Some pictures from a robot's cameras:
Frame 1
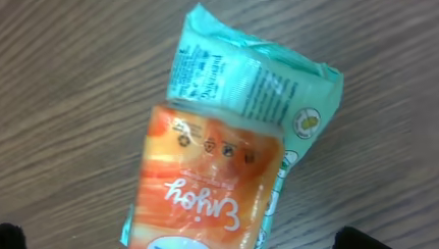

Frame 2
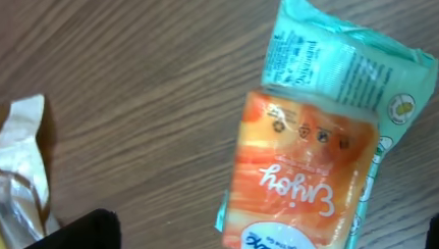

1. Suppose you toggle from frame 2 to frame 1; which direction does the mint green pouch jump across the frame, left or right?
left
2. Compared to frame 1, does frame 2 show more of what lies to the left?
yes
